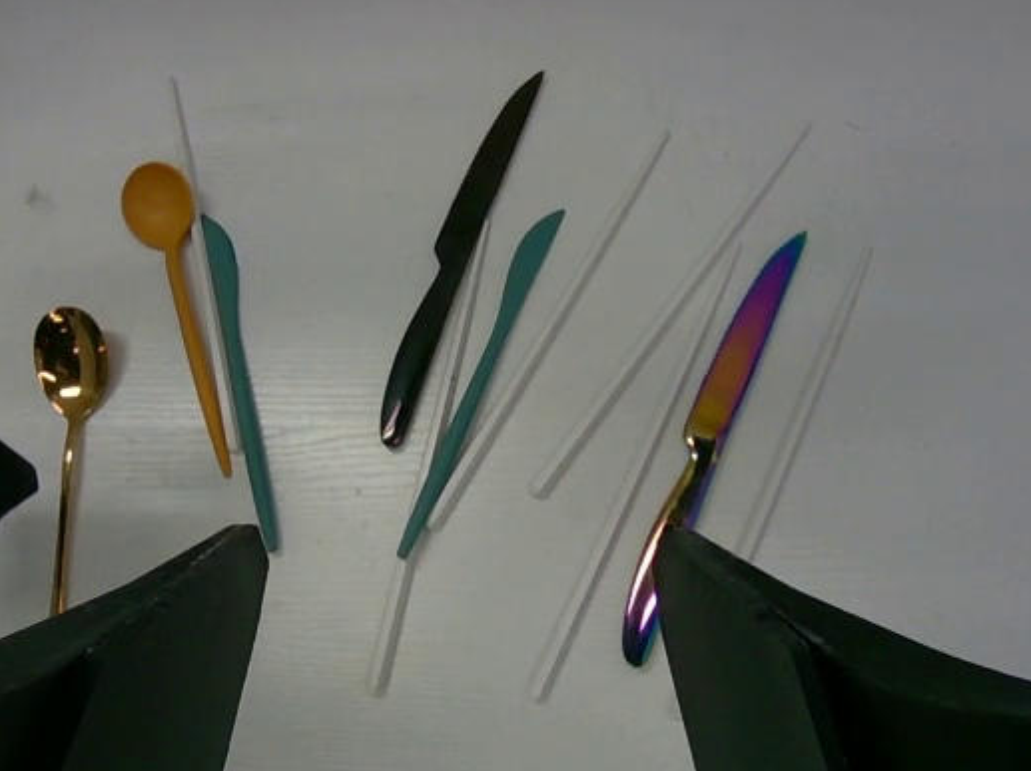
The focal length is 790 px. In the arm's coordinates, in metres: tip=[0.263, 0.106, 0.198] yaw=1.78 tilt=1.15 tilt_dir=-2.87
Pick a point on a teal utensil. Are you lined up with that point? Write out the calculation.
Teal utensil: at (529, 257)
Going straight down, the gripper lands at: (521, 615)
Gap right in the image ≈ 0.008 m
Gap up in the image ≈ 0.170 m
Image right, in the arm's axes = (cos(yaw), sin(yaw)) = (cos(1.78), sin(1.78)) = (-0.208, 0.978)
Image up, in the arm's axes = (-sin(yaw), cos(yaw)) = (-0.978, -0.208)
Move = gap right · image right + gap up · image up = 0.008 · (-0.208, 0.978) + 0.170 · (-0.978, -0.208) = (-0.168, -0.028) m
New position = tip + move = (0.263, 0.106) + (-0.168, -0.028) = (0.095, 0.078) m
Length of the move = √((-0.168)² + (-0.028)²) = 0.170 m
Lined up (within 0.02 m)? 0.170 ≥ 0.02, so no
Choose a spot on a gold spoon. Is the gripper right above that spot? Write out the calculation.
Gold spoon: at (72, 367)
Going straight down, the gripper lands at: (521, 615)
Gap right in the image ≈ -0.216 m
Gap up in the image ≈ 0.118 m
Image right, in the arm's axes = (cos(yaw), sin(yaw)) = (cos(1.78), sin(1.78)) = (-0.208, 0.978)
Image up, in the arm's axes = (-sin(yaw), cos(yaw)) = (-0.978, -0.208)
Move = gap right · image right + gap up · image up = -0.216 · (-0.208, 0.978) + 0.118 · (-0.978, -0.208) = (-0.070, -0.236) m
New position = tip + move = (0.263, 0.106) + (-0.070, -0.236) = (0.193, -0.130) m
Length of the move = √((-0.070)² + (-0.236)²) = 0.246 m
Lined up (within 0.02 m)? 0.246 ≥ 0.02, so no
